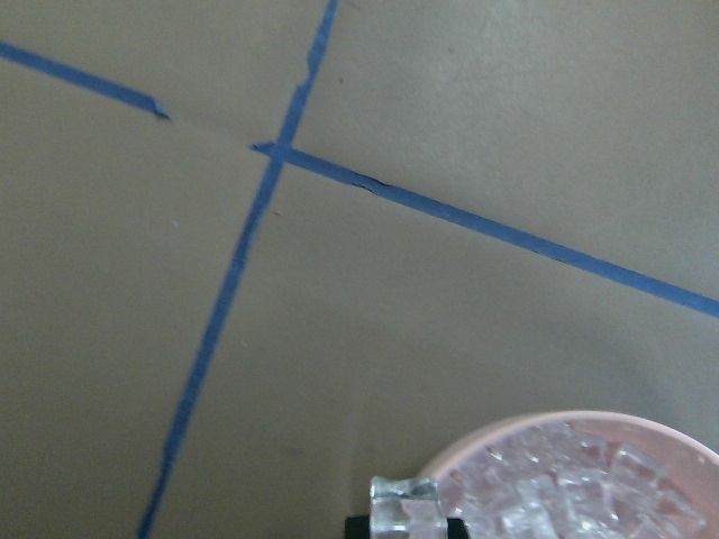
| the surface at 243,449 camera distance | 32.0 cm |
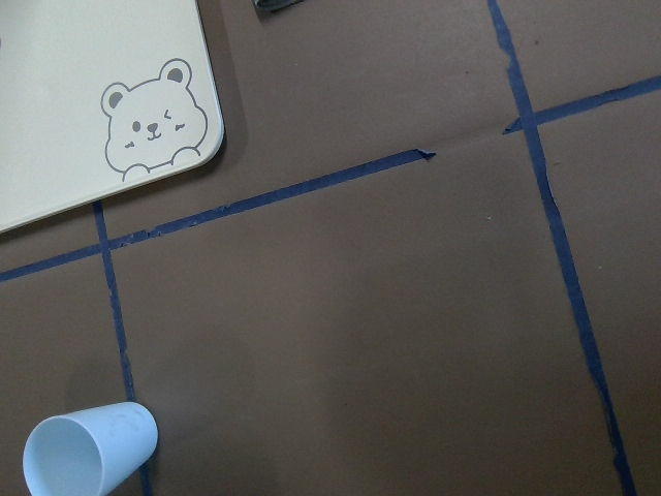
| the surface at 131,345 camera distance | 45.0 cm |
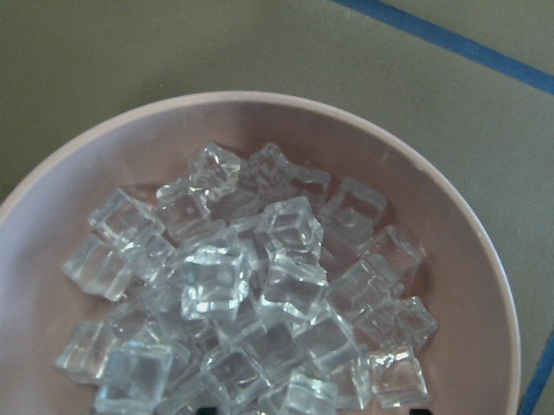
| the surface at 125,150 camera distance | 15.2 cm |
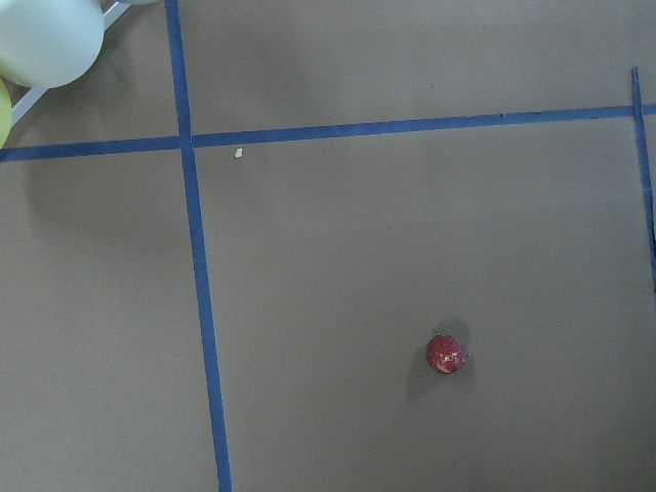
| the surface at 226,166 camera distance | 37.4 cm |
